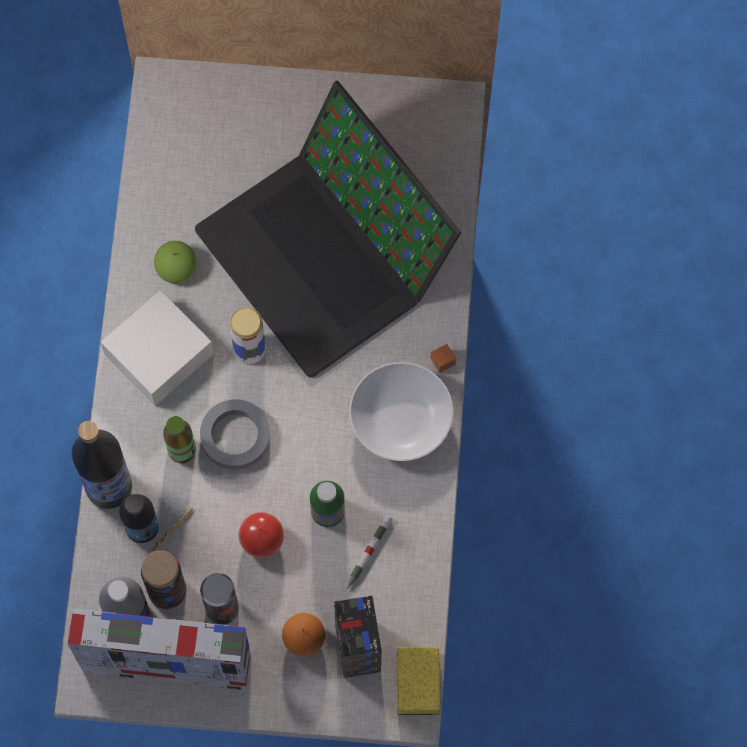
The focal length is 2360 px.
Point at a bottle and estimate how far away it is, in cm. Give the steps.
Position in the image: (179, 440)
Opposite edges: (165, 443), (192, 436)
Apparent span = √((192 - 165)² + (443 - 436)²) = 28 px
Actual span ≈ 4.5 cm
Depth = focal length × actual span / apparent span = 2360 × 4.5 / 28 = 379.3 cm
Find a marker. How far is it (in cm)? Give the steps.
Position in the image: (370, 550)
Opposite edges: (347, 588), (389, 516)
Apparent span = √((389 - 347)² + (588 - 516)²) = 83 px
Actual span ≈ 13.5 cm
Depth = focal length × actual span / apparent span = 2360 × 13.5 / 83 = 383.9 cm
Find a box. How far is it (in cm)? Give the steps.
Position in the image: (358, 636)
Opposite edges: (338, 639), (378, 633)
Apparent span = √((378 - 338)² + (639 - 633)²) = 40 px
Actual span ≈ 6.1 cm
Depth = focal length × actual span / apparent span = 2360 × 6.1 / 40 = 359.9 cm
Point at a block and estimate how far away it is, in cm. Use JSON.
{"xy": [443, 358], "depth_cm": 387.0}
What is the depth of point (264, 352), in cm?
388.5
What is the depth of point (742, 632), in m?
4.62
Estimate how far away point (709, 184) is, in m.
4.93
